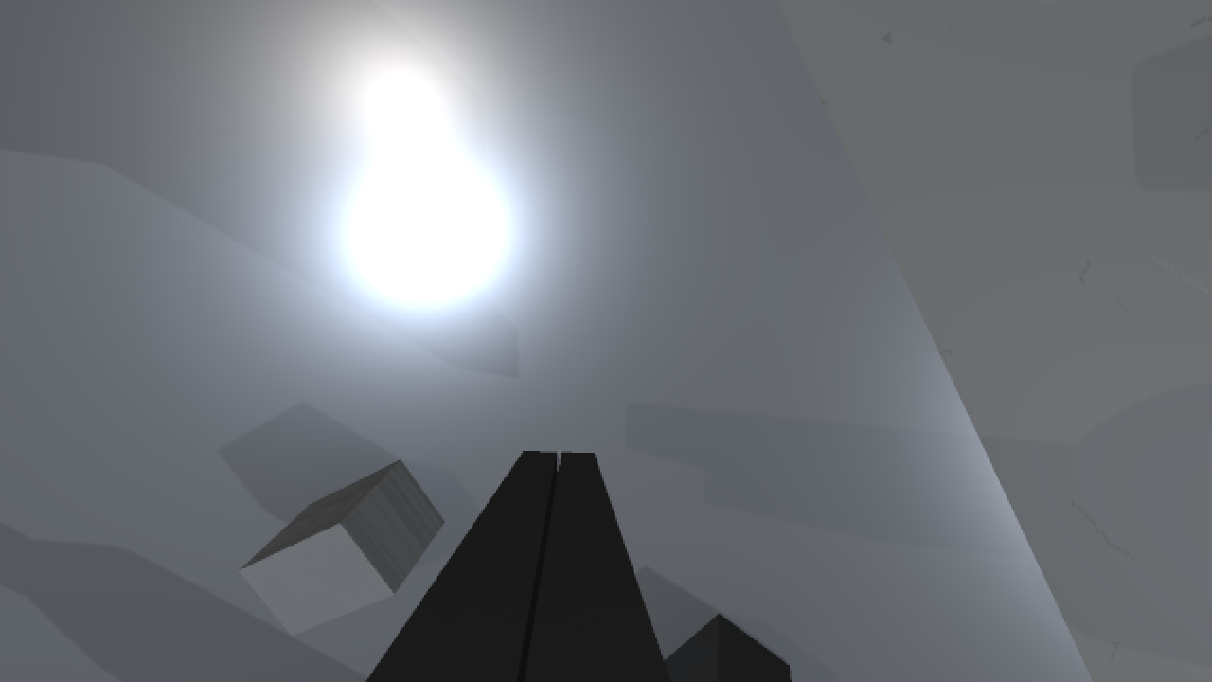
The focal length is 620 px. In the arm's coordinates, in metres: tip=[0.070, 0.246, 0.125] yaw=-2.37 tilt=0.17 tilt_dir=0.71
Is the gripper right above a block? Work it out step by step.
Block: pixel (345, 550)
Where the gripper would land: (587, 415)
Gap right in the image ≈ -0.056 m
Gap up in the image ≈ -0.030 m
Image right, in the arm's axes = (cos(yaw), sin(yaw)) = (cos(-2.37), sin(-2.37)) = (-0.717, -0.697)
Image up, in the arm's axes = (-sin(yaw), cos(yaw)) = (0.697, -0.717)
Move = gap right × image right + gap up × image up = -0.056 × (-0.717, -0.697) + (-0.030) × (0.697, -0.717) = (0.019, 0.061) m
Goal = tip + move = (0.070, 0.246) + (0.019, 0.061) = (0.089, 0.307) m
Distance to move = √(0.019² + 0.061²) = 0.064 m
Lined up (within 0.02 m)? 0.064 ≥ 0.02, so no
